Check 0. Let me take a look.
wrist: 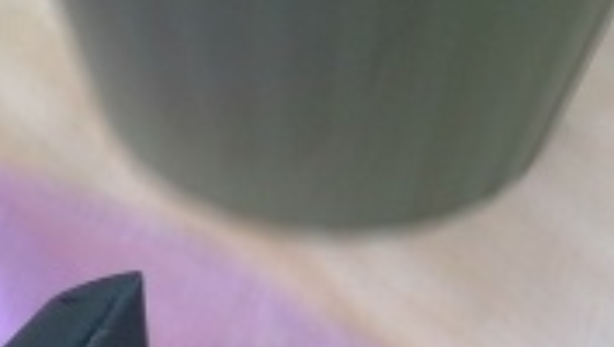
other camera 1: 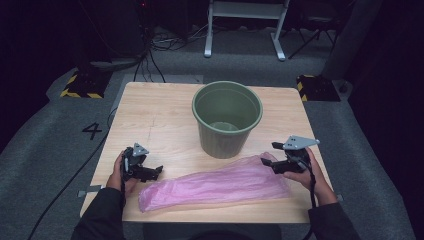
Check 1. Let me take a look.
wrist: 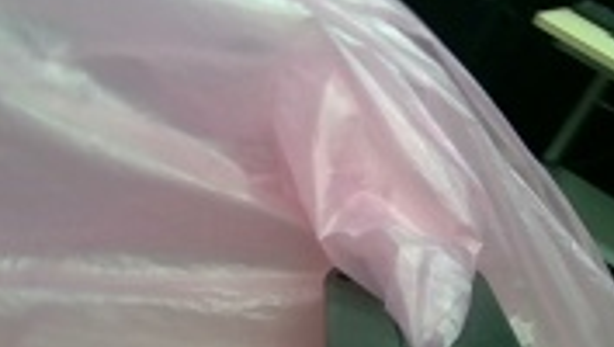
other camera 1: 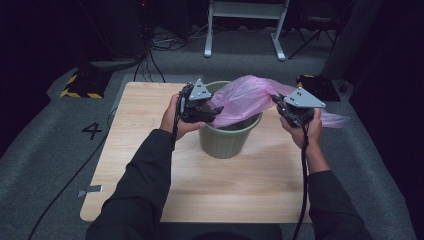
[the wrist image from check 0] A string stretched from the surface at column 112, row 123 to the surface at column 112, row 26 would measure 0.053 meters.
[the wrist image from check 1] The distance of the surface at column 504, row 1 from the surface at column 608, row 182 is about 0.647 meters.
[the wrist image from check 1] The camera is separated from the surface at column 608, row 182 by 1.929 meters.
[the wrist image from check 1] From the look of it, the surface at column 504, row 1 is 1.555 meters from the camera.
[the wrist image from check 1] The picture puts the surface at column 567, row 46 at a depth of 1.400 meters.
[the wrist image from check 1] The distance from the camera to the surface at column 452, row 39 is 1.667 meters.
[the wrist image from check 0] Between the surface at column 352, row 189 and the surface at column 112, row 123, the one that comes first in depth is the surface at column 352, row 189.
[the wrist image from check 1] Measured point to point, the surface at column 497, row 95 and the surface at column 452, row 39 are 0.199 meters apart.
